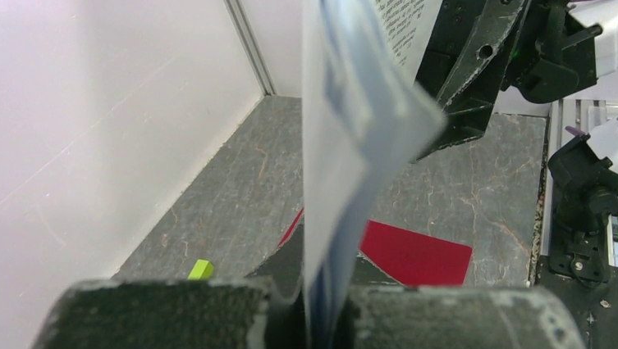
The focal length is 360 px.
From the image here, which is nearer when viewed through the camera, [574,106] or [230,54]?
[574,106]

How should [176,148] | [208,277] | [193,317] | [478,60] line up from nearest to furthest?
[193,317], [478,60], [208,277], [176,148]

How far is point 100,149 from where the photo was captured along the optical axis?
0.684m

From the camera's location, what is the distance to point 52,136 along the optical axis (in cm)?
61.2

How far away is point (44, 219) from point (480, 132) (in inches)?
27.20

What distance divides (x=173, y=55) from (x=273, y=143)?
0.963 ft

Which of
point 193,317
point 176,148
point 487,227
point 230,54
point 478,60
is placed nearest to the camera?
point 193,317

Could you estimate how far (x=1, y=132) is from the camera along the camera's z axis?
1.820 ft

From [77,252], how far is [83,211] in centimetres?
7.7

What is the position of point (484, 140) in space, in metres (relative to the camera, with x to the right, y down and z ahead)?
(0.351, -0.068, 0.693)

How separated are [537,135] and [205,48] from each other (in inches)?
29.42

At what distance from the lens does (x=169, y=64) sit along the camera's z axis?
2.558 feet

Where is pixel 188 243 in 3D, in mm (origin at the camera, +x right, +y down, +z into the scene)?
(-240, 139, 721)

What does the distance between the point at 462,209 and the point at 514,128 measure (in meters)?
0.233

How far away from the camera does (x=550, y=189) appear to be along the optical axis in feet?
1.895

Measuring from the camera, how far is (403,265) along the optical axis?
22.09 inches

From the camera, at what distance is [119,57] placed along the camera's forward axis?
2.254ft

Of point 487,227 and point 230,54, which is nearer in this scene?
point 487,227

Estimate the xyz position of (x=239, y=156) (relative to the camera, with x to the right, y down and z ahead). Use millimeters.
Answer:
(-167, -43, 867)

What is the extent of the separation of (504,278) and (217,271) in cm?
47.5

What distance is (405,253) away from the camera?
1.885ft

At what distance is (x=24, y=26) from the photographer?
1.831 feet

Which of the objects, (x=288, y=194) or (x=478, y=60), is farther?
(x=288, y=194)
